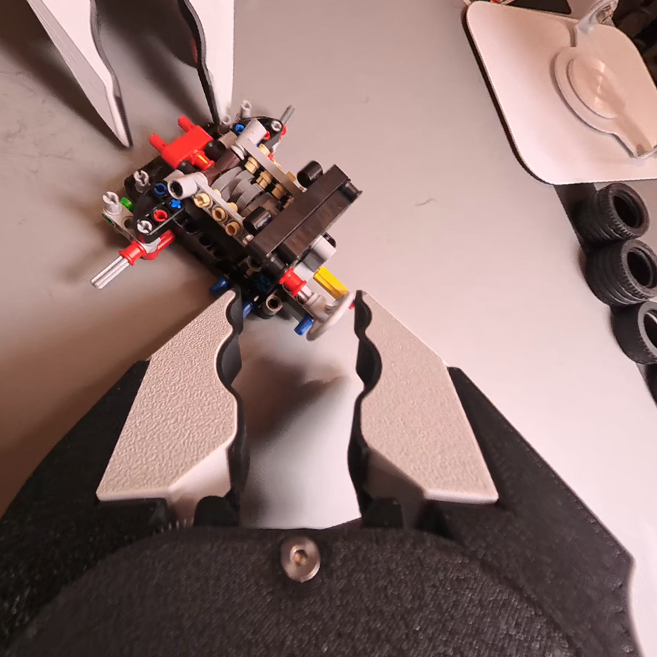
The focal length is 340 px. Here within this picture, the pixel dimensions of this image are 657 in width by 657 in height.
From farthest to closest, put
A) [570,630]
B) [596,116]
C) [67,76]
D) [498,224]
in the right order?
[596,116] > [498,224] > [67,76] > [570,630]

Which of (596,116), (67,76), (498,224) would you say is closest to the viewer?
(67,76)

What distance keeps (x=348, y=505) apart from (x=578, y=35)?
43.7 cm

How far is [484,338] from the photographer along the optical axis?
209 millimetres

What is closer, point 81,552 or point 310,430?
point 81,552

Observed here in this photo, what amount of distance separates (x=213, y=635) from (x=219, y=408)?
4.2cm

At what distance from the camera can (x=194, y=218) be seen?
0.13 m

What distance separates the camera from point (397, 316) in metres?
0.19

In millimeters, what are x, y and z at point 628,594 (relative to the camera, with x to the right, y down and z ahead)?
(163, 146, 201)

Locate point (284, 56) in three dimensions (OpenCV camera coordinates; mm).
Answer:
(-28, -167, 201)

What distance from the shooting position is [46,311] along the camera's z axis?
127 mm

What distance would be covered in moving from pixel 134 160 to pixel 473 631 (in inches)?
7.75

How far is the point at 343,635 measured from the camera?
0.04m

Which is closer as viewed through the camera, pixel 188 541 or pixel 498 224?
pixel 188 541

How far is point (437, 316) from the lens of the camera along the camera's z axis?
0.654ft

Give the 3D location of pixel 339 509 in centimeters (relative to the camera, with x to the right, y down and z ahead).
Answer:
(0.4, 8.2, 15.5)

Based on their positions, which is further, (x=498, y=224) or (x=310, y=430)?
(x=498, y=224)

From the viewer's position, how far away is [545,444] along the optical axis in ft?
0.68

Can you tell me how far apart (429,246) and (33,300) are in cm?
20.1

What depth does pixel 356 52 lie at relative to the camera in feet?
0.73

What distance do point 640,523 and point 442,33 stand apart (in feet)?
1.18

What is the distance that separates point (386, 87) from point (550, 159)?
139mm

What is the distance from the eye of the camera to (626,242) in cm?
24.2
